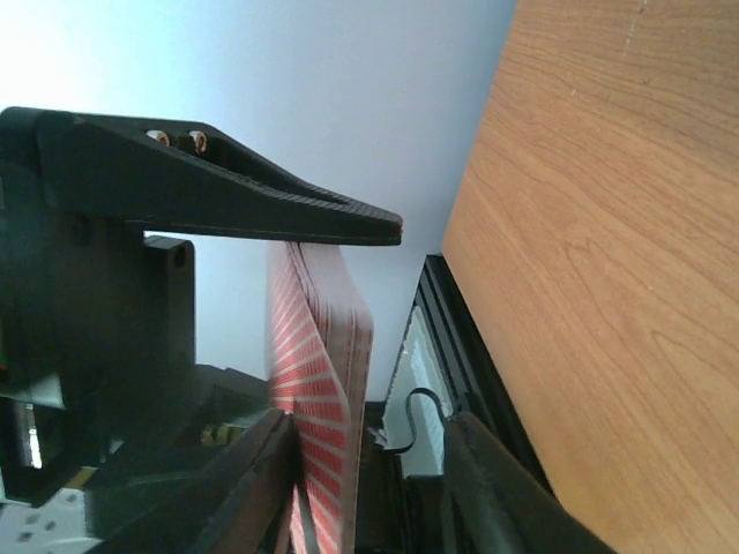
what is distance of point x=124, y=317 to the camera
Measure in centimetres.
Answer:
13 centimetres
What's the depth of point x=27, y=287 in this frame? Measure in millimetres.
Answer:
100 millimetres
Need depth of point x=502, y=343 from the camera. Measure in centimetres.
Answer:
35 centimetres
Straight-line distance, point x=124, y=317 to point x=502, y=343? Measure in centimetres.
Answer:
28 centimetres
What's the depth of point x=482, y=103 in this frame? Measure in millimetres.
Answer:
471 millimetres
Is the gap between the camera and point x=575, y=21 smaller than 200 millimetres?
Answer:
no
